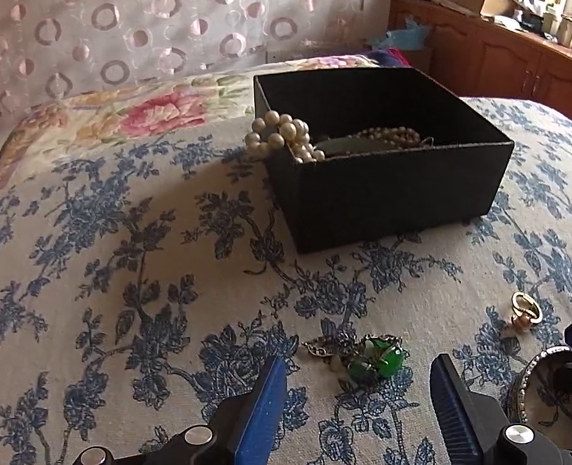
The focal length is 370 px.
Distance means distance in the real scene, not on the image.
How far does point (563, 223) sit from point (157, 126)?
3.300ft

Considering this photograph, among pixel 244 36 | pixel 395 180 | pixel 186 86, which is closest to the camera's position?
pixel 395 180

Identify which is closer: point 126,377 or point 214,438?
point 214,438

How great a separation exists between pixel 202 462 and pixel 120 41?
208.5 cm

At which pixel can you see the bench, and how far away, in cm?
(120, 283), 18.8 cm

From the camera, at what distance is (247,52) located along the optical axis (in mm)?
1919

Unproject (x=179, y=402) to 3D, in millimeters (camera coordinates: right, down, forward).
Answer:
(-47, 69, 139)

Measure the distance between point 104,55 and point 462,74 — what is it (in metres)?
1.82

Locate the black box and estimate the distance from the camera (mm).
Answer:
(385, 175), 171 mm

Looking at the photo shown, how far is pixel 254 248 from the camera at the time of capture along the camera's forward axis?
0.20 meters

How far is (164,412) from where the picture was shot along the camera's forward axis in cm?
13.6

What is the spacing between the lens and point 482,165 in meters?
0.18

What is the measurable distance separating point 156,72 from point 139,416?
2.05m

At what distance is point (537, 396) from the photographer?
0.409ft

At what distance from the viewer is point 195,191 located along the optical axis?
0.804ft

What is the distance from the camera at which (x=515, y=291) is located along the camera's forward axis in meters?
0.17

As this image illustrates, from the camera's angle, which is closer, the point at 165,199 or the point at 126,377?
the point at 126,377

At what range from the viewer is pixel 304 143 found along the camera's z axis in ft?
0.63

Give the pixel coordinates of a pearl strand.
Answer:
[282,136]

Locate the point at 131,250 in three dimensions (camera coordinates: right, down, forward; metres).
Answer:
(-0.093, 0.008, 0.208)

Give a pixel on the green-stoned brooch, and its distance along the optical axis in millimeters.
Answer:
(376, 359), 141 millimeters
